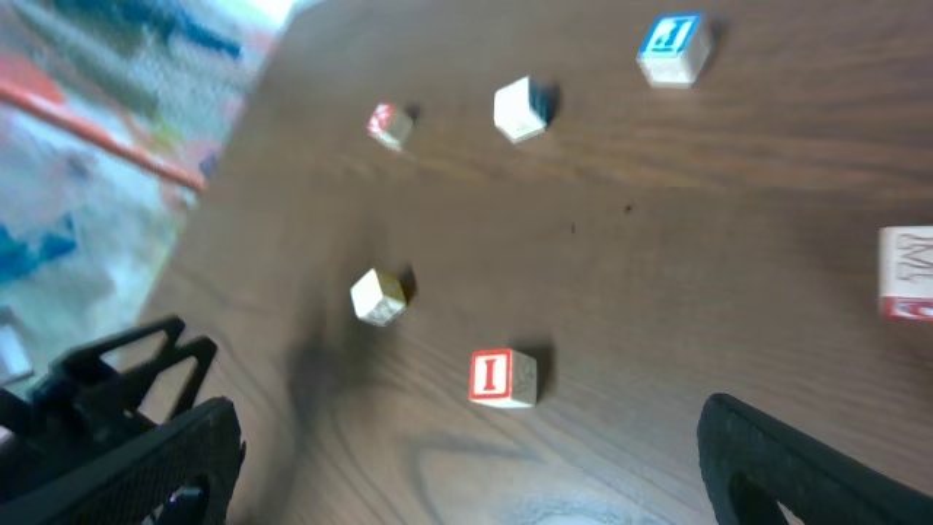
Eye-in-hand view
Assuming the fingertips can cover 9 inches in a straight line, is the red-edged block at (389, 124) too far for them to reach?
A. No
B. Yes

B.

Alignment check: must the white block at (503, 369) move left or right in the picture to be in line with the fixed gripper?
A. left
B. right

A.

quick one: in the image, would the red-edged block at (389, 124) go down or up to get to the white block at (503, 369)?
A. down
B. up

A.

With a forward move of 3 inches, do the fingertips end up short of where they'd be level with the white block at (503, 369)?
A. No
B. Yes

B.

